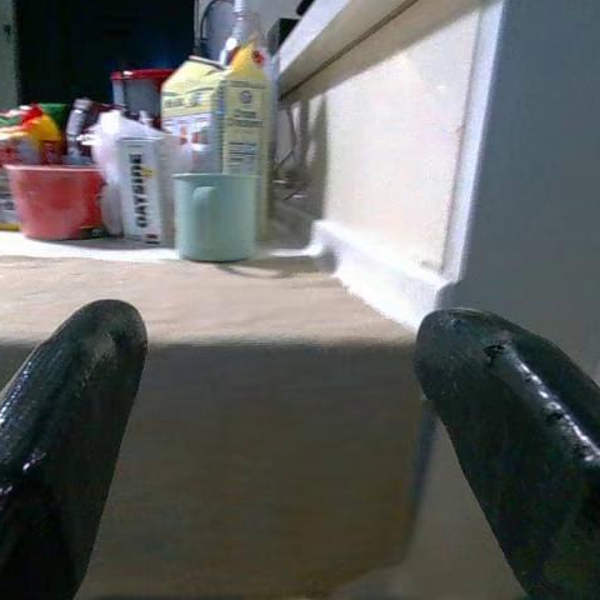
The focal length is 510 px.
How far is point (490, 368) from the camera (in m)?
0.076
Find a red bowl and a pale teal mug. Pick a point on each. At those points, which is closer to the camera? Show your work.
Red bowl: pixel (46, 215), depth ≈ 55.9 cm
Pale teal mug: pixel (215, 203), depth ≈ 44.2 cm
Comparison: 44.2 < 55.9
Answer: pale teal mug
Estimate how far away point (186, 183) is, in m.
0.452
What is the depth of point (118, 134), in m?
0.530
